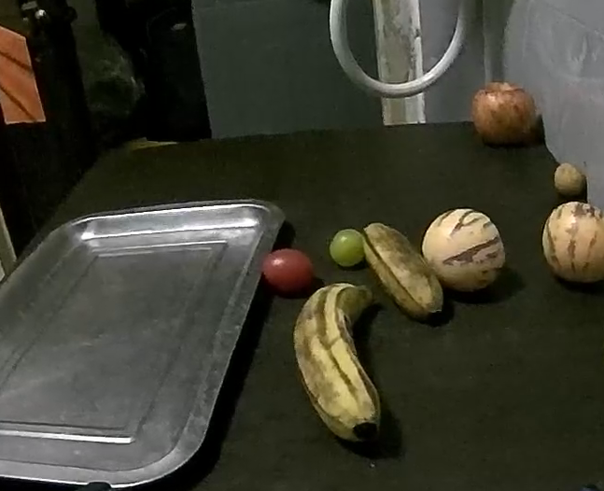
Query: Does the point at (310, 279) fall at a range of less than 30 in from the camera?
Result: Yep.
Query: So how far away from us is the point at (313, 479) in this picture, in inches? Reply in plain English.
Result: The distance between the lens and the point at (313, 479) is 12.3 in.
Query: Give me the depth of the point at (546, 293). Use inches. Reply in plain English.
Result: The point at (546, 293) has a depth from the camera of 16.9 in.
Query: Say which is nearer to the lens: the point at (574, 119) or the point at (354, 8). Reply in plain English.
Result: Between the point at (574, 119) and the point at (354, 8), the one more in the foreground is the point at (574, 119).
